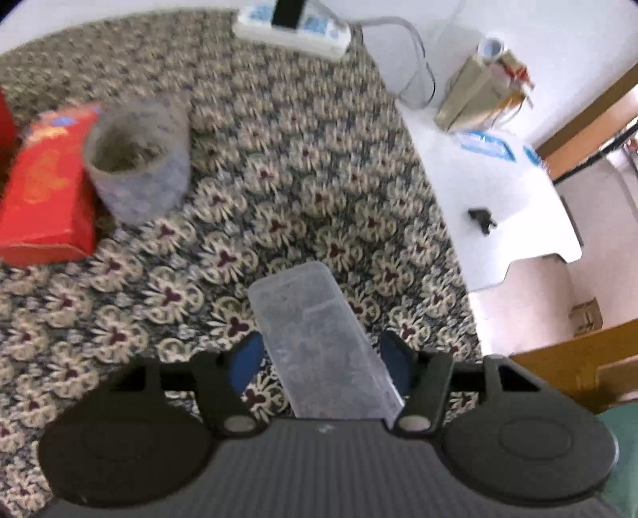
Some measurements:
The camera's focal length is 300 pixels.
What is the distance between the camera and the white power strip near 307,41, in centimetres? Round it. Write numbers in words. -> Thirty-three centimetres
Distance from the grey cup near 137,159 to the white power strip near 307,41, in centimetres? Round it. Write numbers in words. -> Twenty-eight centimetres
How much further from the camera does the paper bag near 474,92 appear to be than the grey cup near 137,159, in centimetres? Round it. Write numbers in words. -> Thirty-one centimetres
Between the patterned tablecloth near 278,167 and point 208,390, what's closest to the camera? -> Point 208,390
Please compare point 367,159 and point 349,227 and say which is nearer to the camera. -> Point 349,227
How far does the camera sit from point 148,189, in centimetres? Round it. Write numbers in words. -> Seventeen centimetres
Which of point 315,469 and point 561,292 is the camera farther from? -> Point 561,292
